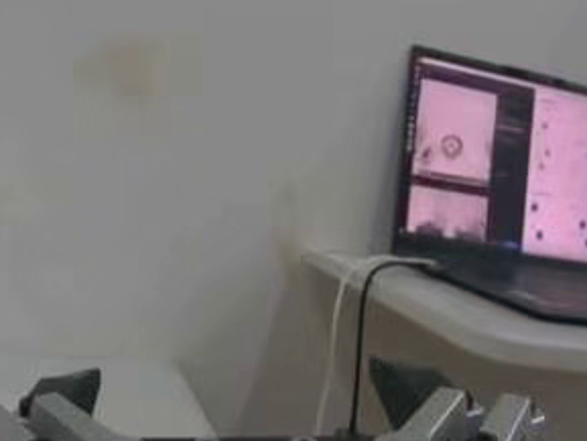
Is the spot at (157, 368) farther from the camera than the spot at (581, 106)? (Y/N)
N
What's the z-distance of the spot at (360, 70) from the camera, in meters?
Roughly 0.823 meters
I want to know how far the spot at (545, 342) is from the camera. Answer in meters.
Roughly 0.502 meters
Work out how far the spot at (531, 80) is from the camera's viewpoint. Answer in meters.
Roughly 0.908 meters
